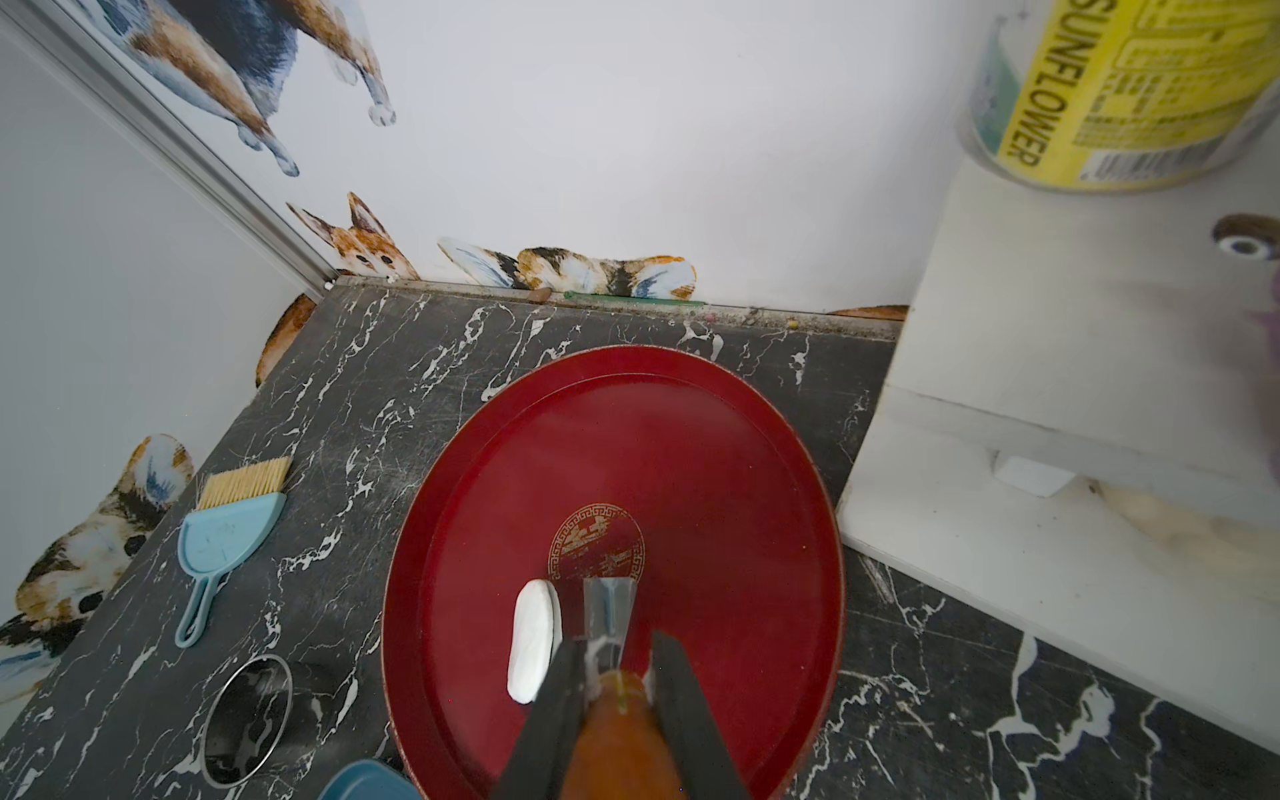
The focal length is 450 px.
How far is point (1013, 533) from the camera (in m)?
0.235
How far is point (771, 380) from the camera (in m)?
0.337
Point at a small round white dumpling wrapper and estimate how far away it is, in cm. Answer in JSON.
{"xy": [535, 629], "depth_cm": 26.8}
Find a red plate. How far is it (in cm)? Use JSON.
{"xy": [642, 431], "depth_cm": 35.3}
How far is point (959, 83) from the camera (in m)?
0.224
